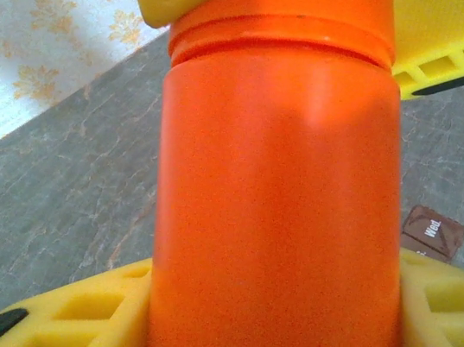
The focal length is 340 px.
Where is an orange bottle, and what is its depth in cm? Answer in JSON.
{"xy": [276, 252], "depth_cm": 5.6}
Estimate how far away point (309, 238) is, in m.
0.056
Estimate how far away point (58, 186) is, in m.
0.374
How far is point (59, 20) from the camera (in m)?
0.431
